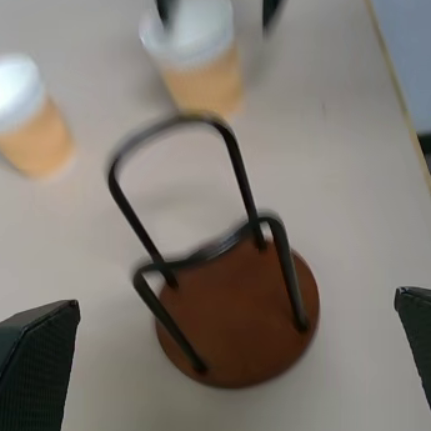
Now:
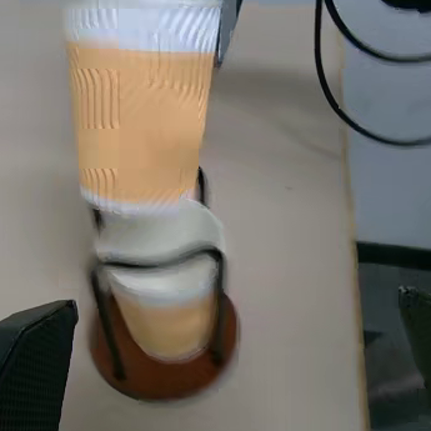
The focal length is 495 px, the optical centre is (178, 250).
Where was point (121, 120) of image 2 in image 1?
moved
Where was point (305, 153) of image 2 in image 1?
[337, 61]
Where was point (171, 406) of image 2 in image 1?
[264, 387]
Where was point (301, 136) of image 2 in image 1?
[328, 44]
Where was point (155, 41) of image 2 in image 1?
moved
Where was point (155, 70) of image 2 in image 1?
moved
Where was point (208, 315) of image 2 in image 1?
[277, 283]
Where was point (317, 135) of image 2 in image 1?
[346, 36]
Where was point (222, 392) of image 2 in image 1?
[316, 358]
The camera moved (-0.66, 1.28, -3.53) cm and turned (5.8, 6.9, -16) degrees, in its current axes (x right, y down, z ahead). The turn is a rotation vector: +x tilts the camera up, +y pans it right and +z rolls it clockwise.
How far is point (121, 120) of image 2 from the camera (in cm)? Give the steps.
In image 1: it moved, so can't triangulate
Estimated depth ≈ 20.3 cm
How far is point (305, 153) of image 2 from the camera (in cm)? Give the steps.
In image 1: (337, 61)
Lens distortion: small
Corrected for the turn = (337, 61) rotated by (-5.8, -6.9, 16) degrees = (306, 161)
Parallax in y = 161 - 153 = 8 px, too small to triangulate
Estimated depth ≈ 43.4 cm
